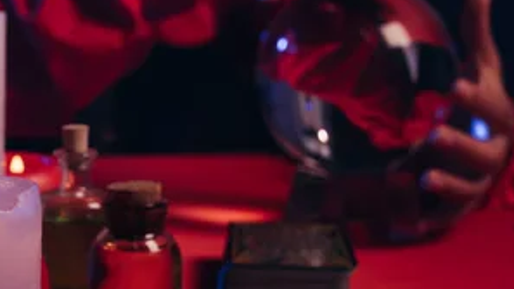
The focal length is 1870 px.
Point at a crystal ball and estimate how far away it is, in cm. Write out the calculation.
Position in the image: (355, 77)
Opposite edges: (270, 128), (442, 23)
Apparent span = sqrt((442 - 270)^2 + (128 - 23)^2) = 202 px
Actual span ≈ 12.6 cm
Depth = focal length * actual span / apparent span = 1870 * 12.6 / 202 = 116.6 cm
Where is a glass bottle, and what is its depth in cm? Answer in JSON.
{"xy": [71, 227], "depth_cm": 101.2}
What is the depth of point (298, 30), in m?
1.185
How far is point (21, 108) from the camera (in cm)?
154.5
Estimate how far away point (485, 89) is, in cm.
123.0
